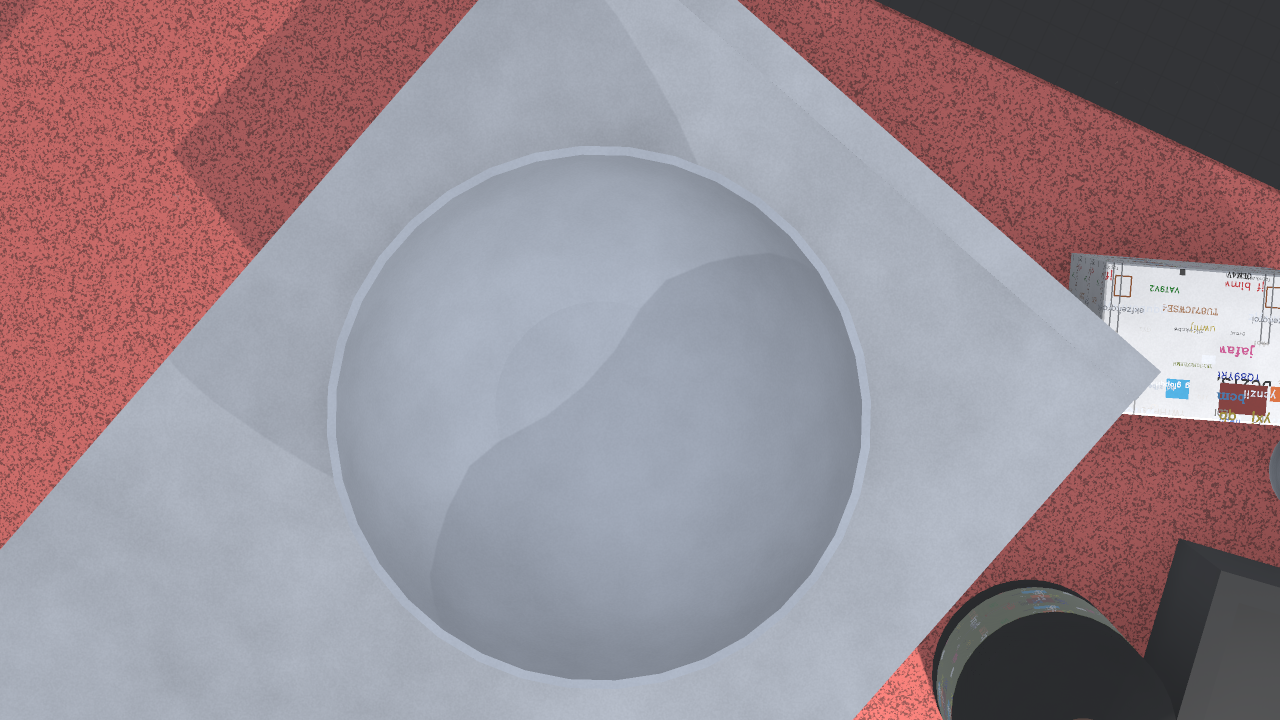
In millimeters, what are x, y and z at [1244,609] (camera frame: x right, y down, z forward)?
(276, 114, 2215)

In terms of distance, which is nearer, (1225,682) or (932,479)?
(932,479)

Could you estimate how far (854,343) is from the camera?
5.376 feet

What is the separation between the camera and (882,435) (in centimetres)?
171.1

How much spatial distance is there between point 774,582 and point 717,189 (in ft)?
0.449

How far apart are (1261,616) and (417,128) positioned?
25.77 inches

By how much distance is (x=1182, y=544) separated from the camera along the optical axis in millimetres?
2198

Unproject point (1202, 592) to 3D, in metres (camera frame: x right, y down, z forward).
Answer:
(0.242, 0.100, 2.085)

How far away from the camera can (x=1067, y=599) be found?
213.5 centimetres

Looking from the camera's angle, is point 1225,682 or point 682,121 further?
point 1225,682

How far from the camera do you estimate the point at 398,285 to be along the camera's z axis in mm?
1663

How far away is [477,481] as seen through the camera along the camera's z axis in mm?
1704

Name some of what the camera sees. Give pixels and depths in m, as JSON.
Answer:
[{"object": "bowl", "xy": [598, 417], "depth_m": 1.707}]

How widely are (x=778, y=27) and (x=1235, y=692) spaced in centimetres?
36.8

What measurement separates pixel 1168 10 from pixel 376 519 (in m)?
1.407

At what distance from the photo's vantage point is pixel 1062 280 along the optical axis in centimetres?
221.2

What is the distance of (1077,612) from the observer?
2.073 m
